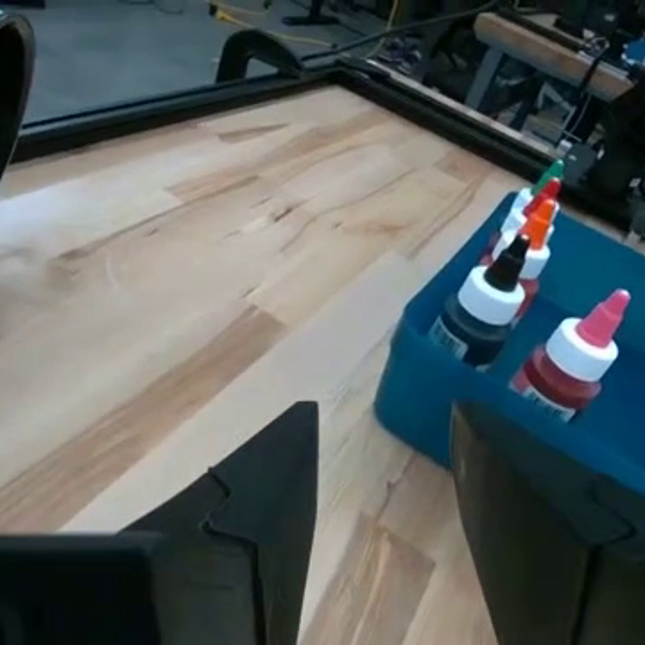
Could you tell me how far to the left or right the white cap at (x=490, y=303) is from the fingers?
Probably 58 mm to the right.
Report the distance the white cap at (x=490, y=303) lies ahead of the fingertips along the gripper's heading.
155 mm forward.
